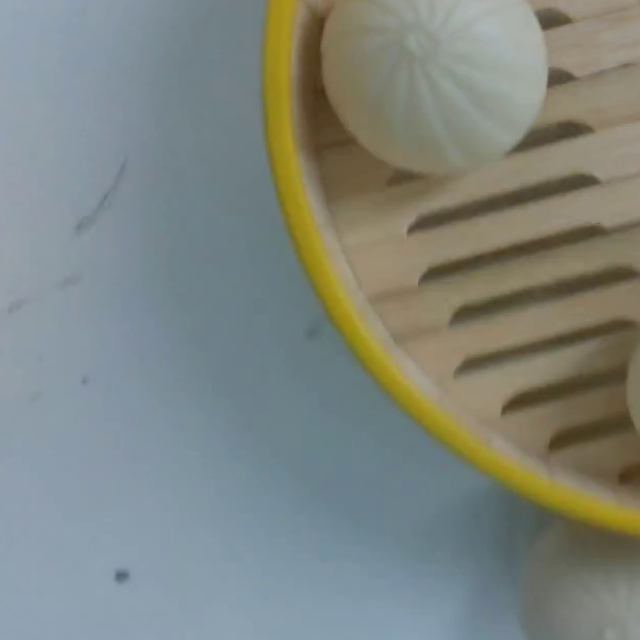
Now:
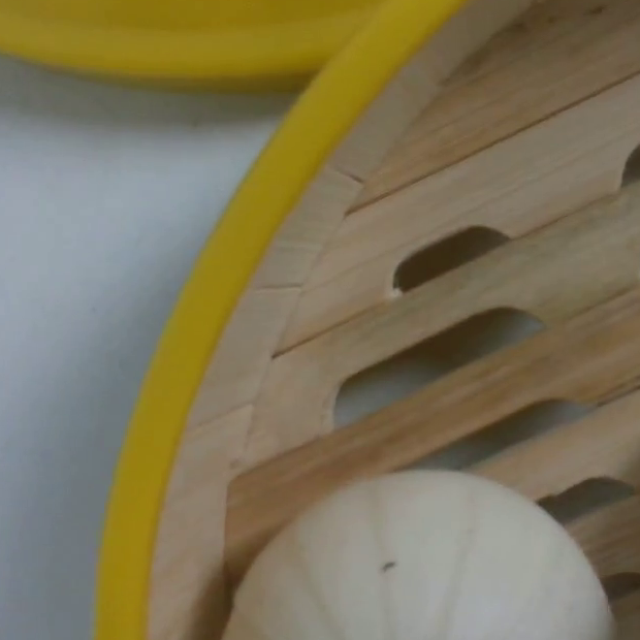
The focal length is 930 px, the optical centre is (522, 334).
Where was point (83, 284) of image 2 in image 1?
out of view
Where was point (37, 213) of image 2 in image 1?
out of view
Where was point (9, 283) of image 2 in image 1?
out of view
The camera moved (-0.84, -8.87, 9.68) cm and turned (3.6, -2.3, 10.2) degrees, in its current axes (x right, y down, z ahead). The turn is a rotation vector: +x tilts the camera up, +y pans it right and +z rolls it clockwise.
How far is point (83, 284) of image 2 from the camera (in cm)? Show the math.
In image 1: out of view, so can't triangulate
Depth by eye ≈ 16.4 cm
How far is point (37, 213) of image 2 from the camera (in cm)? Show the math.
In image 1: out of view, so can't triangulate
Depth by eye ≈ 16.3 cm
